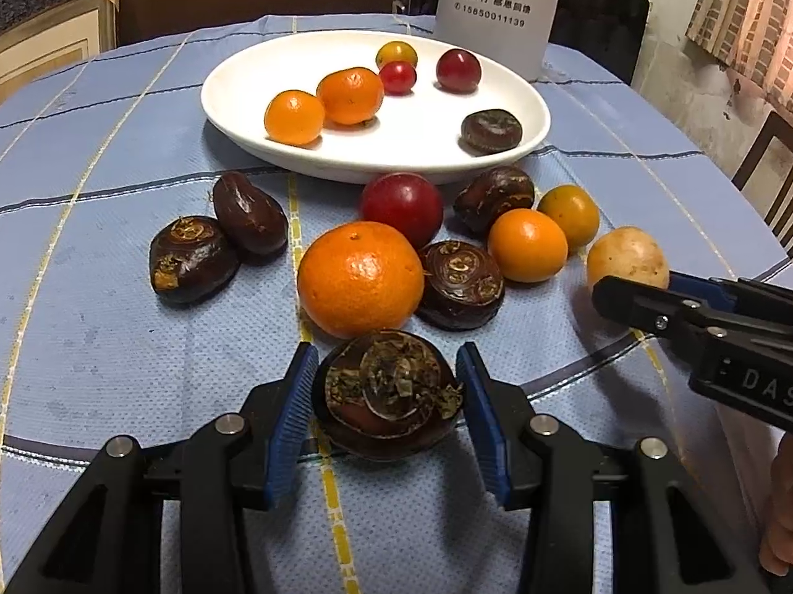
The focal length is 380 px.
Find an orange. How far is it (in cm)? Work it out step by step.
Pixel: (361, 280)
Edges: (298, 292), (420, 264)
Size in pixels = sqrt((420 - 298)^2 + (292 - 264)^2) = 125 px
True size: about 4.6 cm
Distance = focal length * true size / size in pixels = 380 * 4.6 / 125 = 14.0 cm
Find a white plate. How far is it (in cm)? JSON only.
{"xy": [413, 135], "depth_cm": 25.3}
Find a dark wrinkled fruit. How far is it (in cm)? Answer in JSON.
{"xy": [193, 260], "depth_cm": 14.3}
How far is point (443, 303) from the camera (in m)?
0.149
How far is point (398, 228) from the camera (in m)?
0.163
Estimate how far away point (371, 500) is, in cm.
11.0
